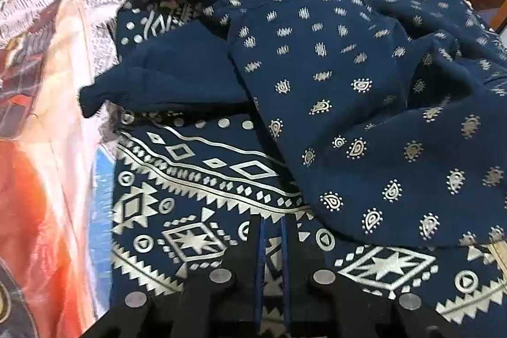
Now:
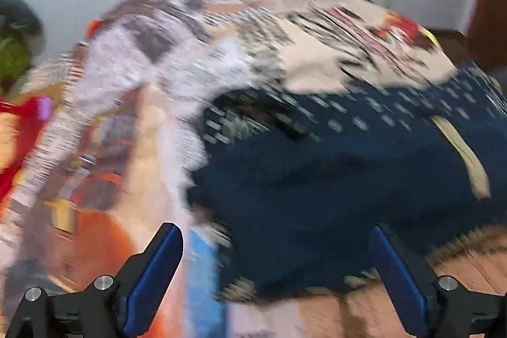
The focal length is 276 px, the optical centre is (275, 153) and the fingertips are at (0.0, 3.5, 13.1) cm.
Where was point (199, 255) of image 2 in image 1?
[102, 179]
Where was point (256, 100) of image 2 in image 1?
out of view
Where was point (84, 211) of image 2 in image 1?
out of view
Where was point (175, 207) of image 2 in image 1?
[84, 125]
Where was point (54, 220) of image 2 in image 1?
out of view
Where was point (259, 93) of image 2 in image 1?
out of view
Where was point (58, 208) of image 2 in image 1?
out of view
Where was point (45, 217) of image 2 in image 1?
out of view
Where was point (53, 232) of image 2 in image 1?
out of view
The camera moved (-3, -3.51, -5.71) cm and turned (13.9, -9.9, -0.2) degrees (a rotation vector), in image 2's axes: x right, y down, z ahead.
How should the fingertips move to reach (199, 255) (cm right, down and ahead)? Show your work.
Match in image 1: (102, 179)
Lens distortion: too large to triangulate
Estimated depth ~ 26.0 cm
Right of the camera ~ -7.8 cm
Down from the camera ~ 10.4 cm
From the fingertips = (right, down, depth) - fingertips = (-7.8, 10.4, 26.0) - (0.0, 3.5, 13.1) = (-7.8, 6.9, 12.9) cm
Would closing now pinch that exact spot? no
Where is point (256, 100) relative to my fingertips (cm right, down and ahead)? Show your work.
Match in image 1: out of view, so can't triangulate
Estimated depth ~ 31.9 cm
Right of the camera = (x - centre x) * depth / focal length = (256 - 275) * 31.9 / 276 = -2.2 cm
Down from the camera = (y - centre y) * depth / focal length = (100 - 153) * 31.9 / 276 = -6.1 cm
From the fingertips = (right, down, depth) - fingertips = (-2.2, -6.1, 31.9) - (0.0, 3.5, 13.1) = (-2.2, -9.6, 18.8) cm
Would closing now pinch that exact spot? no
